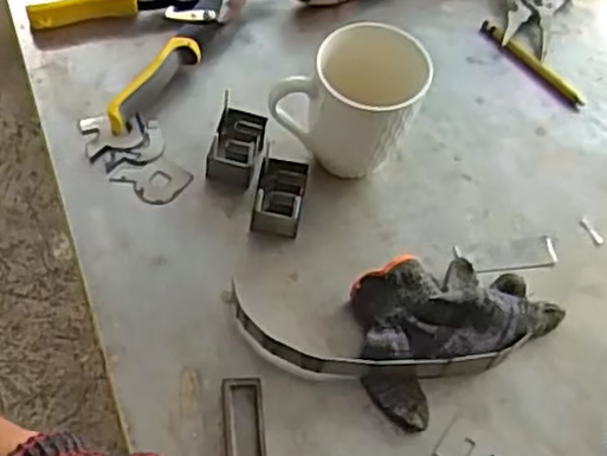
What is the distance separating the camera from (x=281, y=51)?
72.4 centimetres

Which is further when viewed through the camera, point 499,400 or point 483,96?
point 483,96

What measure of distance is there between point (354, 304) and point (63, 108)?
300 millimetres

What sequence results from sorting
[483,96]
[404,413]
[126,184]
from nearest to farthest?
[404,413], [126,184], [483,96]

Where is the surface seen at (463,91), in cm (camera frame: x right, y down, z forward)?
(13.9, -11.9, 71.7)

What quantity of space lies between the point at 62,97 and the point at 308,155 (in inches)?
8.61

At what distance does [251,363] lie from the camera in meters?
0.561

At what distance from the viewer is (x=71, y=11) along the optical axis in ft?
2.297

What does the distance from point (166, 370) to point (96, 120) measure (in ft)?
0.775

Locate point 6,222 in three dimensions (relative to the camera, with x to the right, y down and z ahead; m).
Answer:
(-0.565, -0.012, 1.428)

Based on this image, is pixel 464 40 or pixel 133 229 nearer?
pixel 133 229

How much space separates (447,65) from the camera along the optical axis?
734 millimetres

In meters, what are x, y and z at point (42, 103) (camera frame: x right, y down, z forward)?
(-0.228, -0.108, 0.664)

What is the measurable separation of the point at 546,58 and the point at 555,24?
0.049 meters

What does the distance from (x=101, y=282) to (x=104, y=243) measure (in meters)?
0.033

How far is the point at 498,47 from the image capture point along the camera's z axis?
0.760 m

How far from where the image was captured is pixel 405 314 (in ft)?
1.868

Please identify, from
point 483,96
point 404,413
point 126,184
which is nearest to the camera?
point 404,413

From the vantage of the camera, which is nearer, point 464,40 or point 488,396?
point 488,396

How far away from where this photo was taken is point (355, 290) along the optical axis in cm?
58.4

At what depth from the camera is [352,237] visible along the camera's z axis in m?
0.630

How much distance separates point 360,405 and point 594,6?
484mm

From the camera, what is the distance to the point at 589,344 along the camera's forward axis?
0.608m
